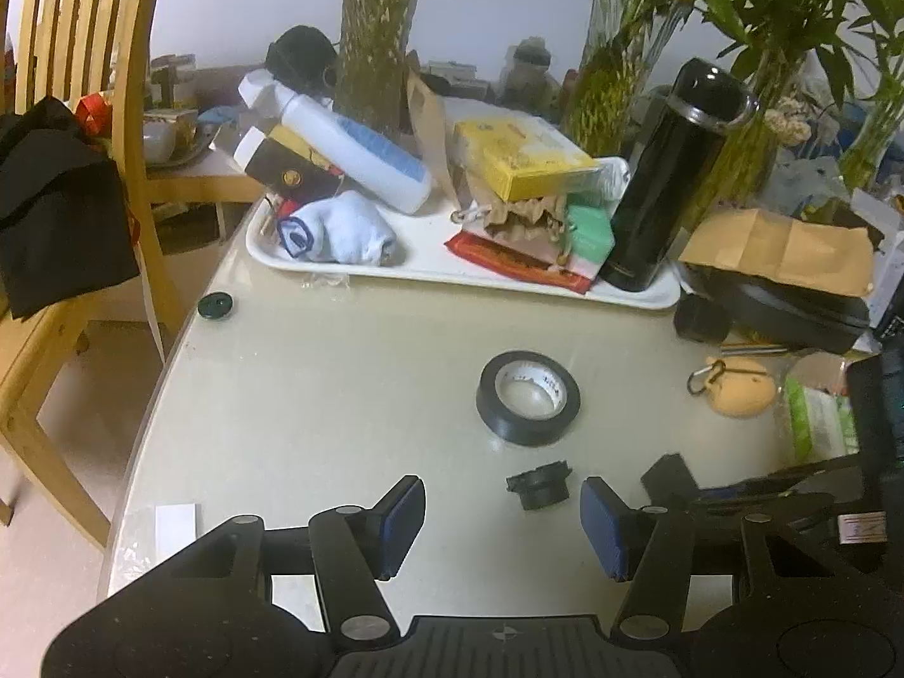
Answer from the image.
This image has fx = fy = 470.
**Depth to the black tape roll at (519, 365), please.**
About 13.4 inches.

**From where this photo was taken, how far away is the white tray at (424, 259)?**
Roughly 16.2 inches.

**What width must the gripper clear to close on the black tape roll at (519, 365)?**
About 2.8 inches, judging by the image.

